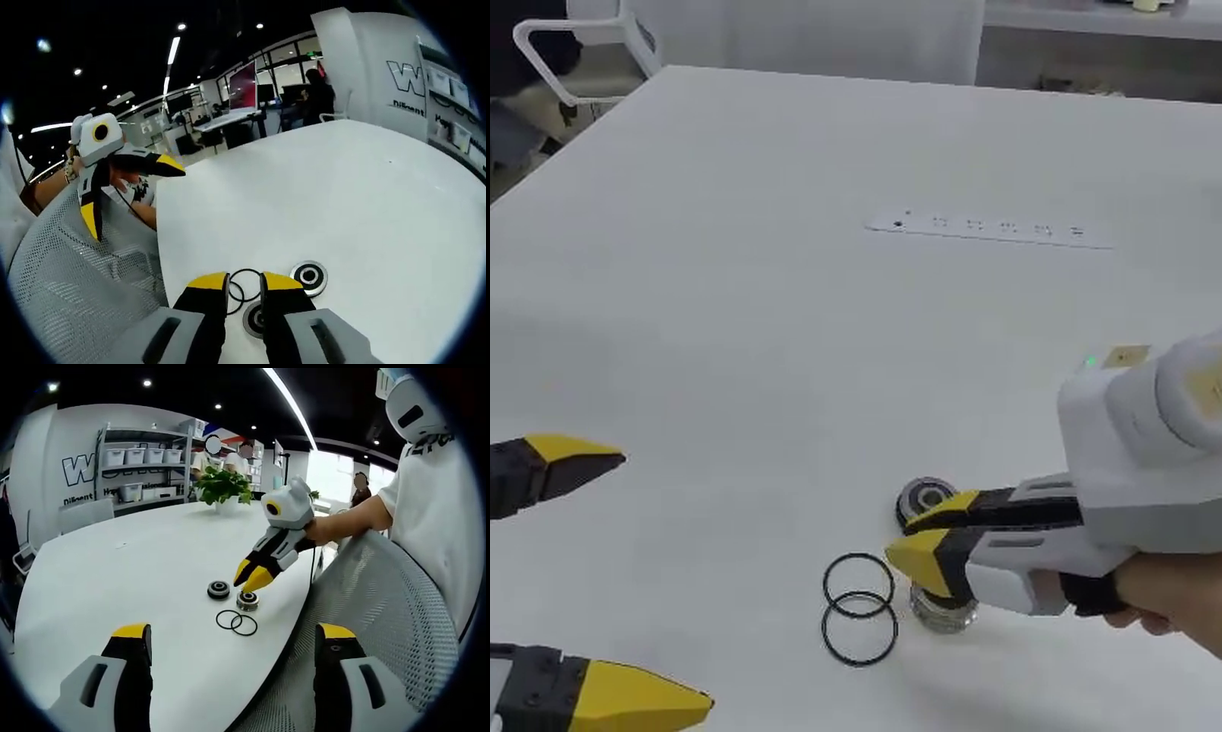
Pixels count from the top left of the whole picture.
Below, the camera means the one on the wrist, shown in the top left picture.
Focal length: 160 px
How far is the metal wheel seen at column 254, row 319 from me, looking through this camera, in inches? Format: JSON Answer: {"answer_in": 4.5}
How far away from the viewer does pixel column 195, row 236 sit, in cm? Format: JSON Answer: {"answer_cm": 24.5}
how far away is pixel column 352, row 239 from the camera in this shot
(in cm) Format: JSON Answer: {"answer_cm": 17.5}
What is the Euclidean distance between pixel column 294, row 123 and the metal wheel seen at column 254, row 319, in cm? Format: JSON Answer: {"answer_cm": 196.8}
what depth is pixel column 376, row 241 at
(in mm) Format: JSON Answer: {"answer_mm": 157}
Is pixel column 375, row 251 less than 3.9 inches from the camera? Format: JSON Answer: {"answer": false}
